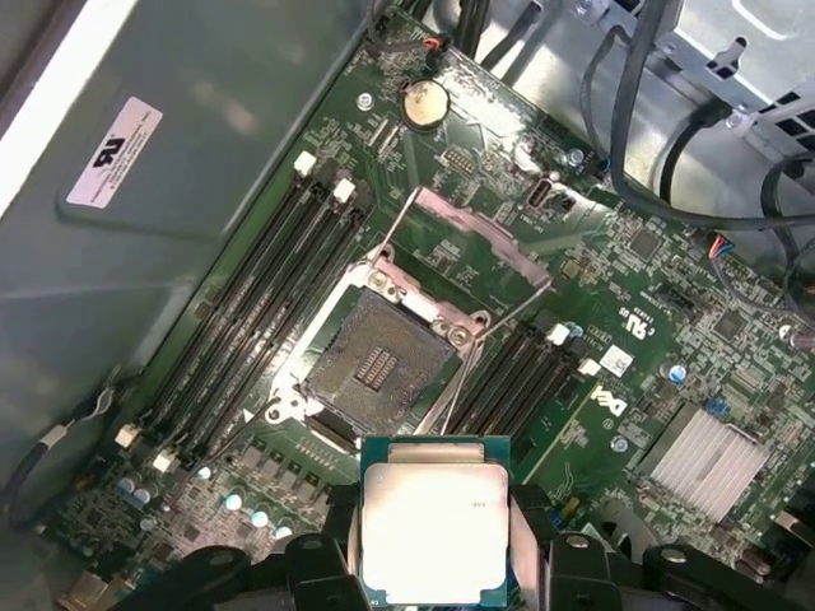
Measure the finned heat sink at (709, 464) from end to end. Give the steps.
True size ~ 4.3 cm
Edges: (683, 501), (734, 430)
Apparent size = sqrt((734 - 683)**2 + (501 - 430)**2) = 87 px
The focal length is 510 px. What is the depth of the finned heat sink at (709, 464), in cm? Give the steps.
Distance from the camera = focal length * true size / apparent size = 510 * 4.3 / 87 = 25.2 cm
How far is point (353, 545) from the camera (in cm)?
12.6
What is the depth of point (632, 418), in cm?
25.2
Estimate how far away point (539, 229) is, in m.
0.242
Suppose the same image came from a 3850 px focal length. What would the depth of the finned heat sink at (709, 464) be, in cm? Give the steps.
Distance from the camera = focal length * true size / apparent size = 3850 * 4.3 / 87 = 190.3 cm
